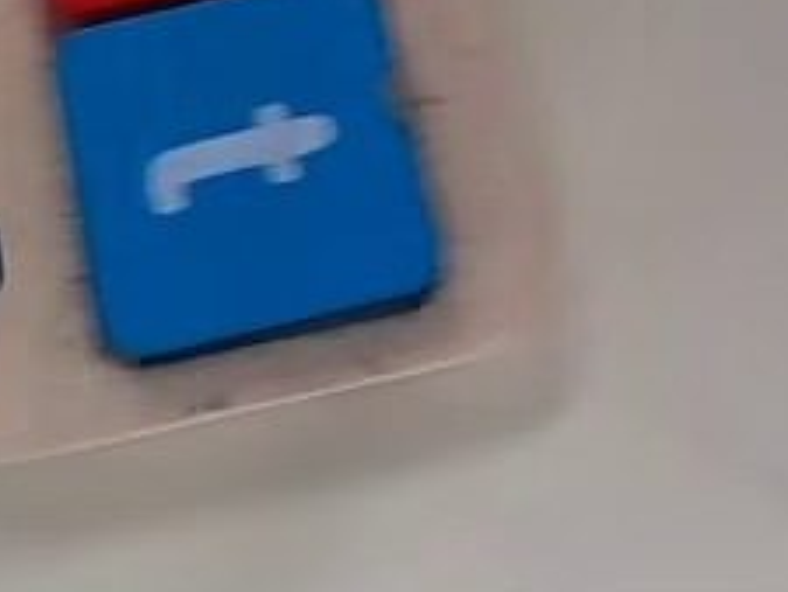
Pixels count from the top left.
Query: In the real world, how wide is the blue block @ column 253, row 201 (cm)?
Result: roughly 3.1 cm
Query: Range to the blue block @ column 253, row 201 (cm)?
Result: roughly 12.6 cm
